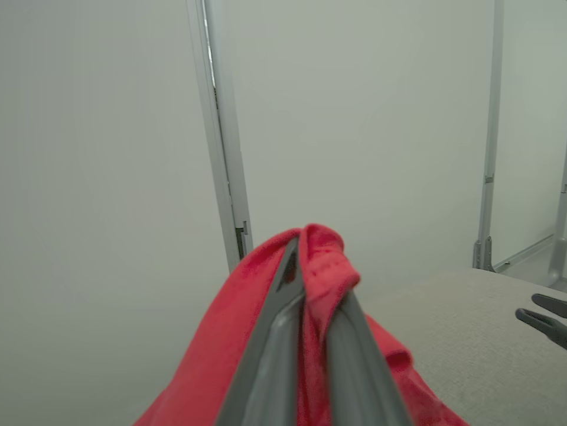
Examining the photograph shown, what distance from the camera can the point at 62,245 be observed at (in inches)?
22.51

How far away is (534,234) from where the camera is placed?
1322mm

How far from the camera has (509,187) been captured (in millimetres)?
1162

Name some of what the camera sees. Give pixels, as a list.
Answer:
- red cloth (322, 278)

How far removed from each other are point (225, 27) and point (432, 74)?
0.666 metres

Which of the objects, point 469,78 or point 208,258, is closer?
point 208,258

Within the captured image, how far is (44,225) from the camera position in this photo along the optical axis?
556mm

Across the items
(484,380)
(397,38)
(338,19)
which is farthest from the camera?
(397,38)

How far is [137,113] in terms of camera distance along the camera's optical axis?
23.55 inches

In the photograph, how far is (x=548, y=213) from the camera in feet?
4.515

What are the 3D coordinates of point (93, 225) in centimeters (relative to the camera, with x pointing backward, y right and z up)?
(-59.0, -36.3, -2.5)

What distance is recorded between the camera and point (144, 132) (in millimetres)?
607

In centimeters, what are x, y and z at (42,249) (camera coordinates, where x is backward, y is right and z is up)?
(-56.0, -43.8, -6.8)

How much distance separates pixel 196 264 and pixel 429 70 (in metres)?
0.917

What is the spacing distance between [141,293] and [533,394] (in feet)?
2.289

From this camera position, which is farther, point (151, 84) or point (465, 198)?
point (465, 198)

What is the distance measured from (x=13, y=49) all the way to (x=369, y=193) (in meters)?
0.824

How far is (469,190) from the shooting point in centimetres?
108.1
